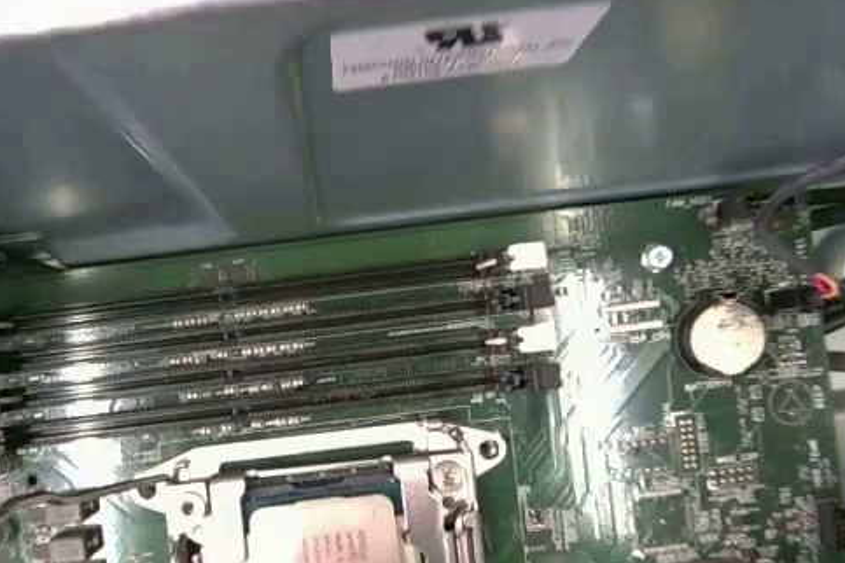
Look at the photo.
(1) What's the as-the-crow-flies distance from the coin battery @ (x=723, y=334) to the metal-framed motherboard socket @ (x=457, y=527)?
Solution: Around 3.4in.
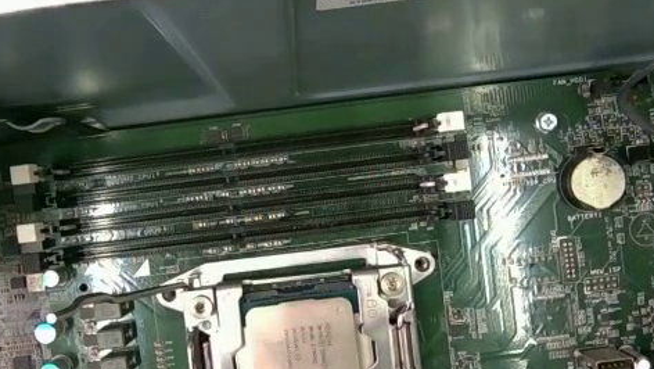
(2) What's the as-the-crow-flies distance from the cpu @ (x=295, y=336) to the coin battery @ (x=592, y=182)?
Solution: Around 4.7in.
